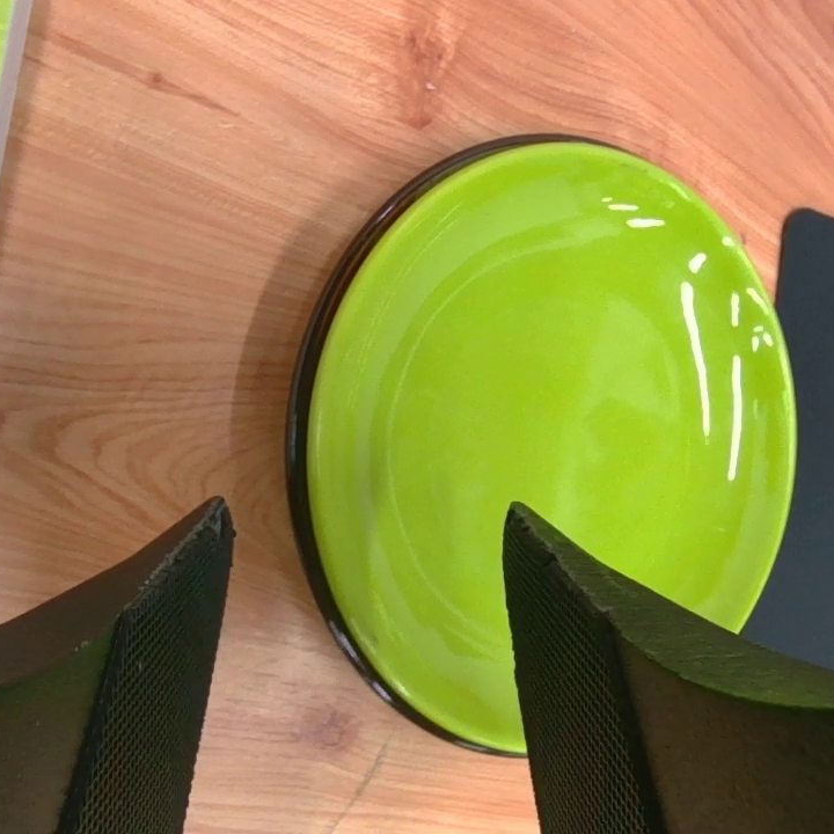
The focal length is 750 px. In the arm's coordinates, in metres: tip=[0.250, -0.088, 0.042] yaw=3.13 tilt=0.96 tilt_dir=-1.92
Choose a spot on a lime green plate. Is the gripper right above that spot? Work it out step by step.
Lime green plate: at (541, 366)
Spot straight below the gripper: (329, 509)
Error right in the picture ≈ 0.065 m
Error up in the picture ≈ 0.035 m
Picture right, in the arm's axes = (cos(yaw), sin(yaw)) = (cos(3.13), sin(3.13)) = (-1.000, 0.012)
Picture up, in the arm's axes = (-sin(yaw), cos(yaw)) = (-0.012, -1.000)
Move = error right × picture right + error up × picture up = 0.065 × (-1.000, 0.012) + 0.035 × (-0.012, -1.000) = (-0.065, -0.034) m
Goal = tip + move = (0.250, -0.088) + (-0.065, -0.034) = (0.185, -0.122) m
Distance to move = √((-0.065)² + (-0.034)²) = 0.073 m
Lined up (within 0.02 m)? 0.073 ≥ 0.02, so no
